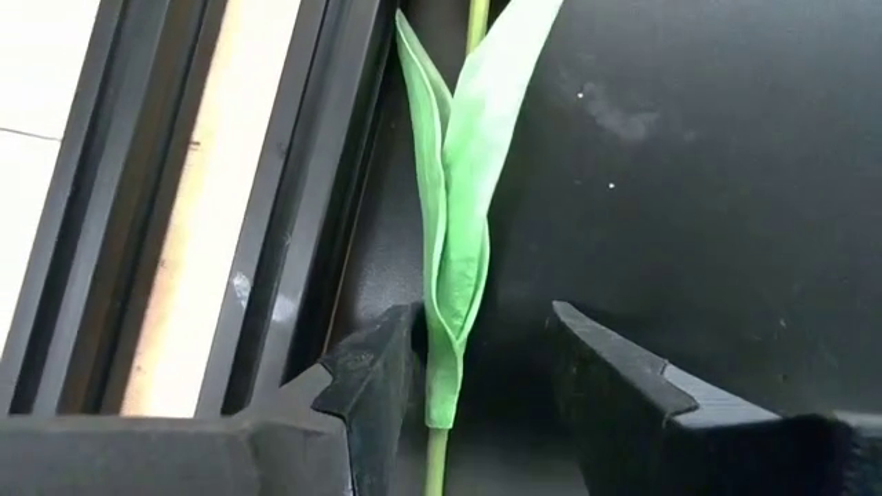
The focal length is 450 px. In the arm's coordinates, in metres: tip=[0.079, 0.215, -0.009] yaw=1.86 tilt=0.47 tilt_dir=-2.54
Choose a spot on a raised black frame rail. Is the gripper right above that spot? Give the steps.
Raised black frame rail: at (290, 205)
Where the gripper would land: (488, 325)
Error right in the image ~ -0.054 m
Error up in the image ~ 0.034 m
Image right, in the arm's axes = (cos(yaw), sin(yaw)) = (cos(1.86), sin(1.86)) = (-0.285, 0.958)
Image up, in the arm's axes = (-sin(yaw), cos(yaw)) = (-0.958, -0.285)
Move = error right * image right + error up * image up = -0.054 * (-0.285, 0.958) + 0.034 * (-0.958, -0.285) = (-0.017, -0.061) m
Goal = tip + move = (0.079, 0.215) + (-0.017, -0.061) = (0.062, 0.154) m
Distance to move = sqrt((-0.017)**2 + (-0.061)**2) = 0.063 m
Lined up (within 0.02 m)? 0.063 >= 0.02, so no
